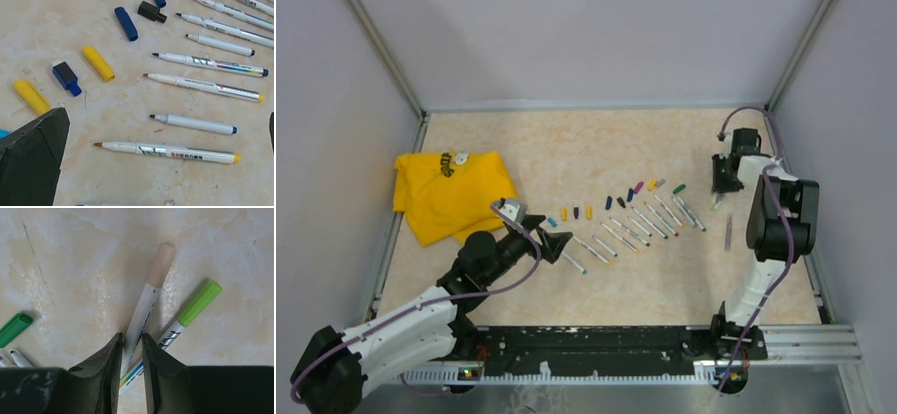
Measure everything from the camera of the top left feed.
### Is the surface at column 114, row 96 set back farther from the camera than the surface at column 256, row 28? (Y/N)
N

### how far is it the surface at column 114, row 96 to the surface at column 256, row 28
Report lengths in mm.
Around 215mm

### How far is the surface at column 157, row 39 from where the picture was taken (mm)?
Around 383mm

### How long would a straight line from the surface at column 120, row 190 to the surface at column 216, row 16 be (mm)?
Around 248mm

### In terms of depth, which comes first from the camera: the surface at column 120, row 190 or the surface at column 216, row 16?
The surface at column 120, row 190

